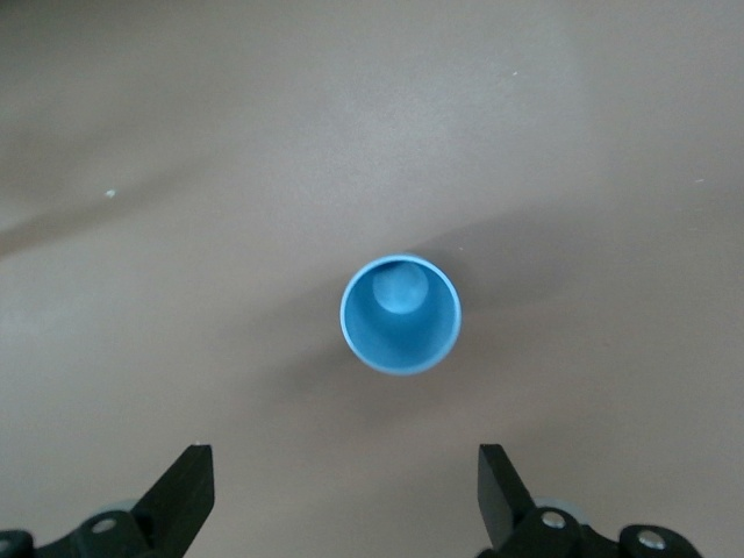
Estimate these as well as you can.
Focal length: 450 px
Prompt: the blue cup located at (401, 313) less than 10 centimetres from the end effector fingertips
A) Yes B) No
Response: B

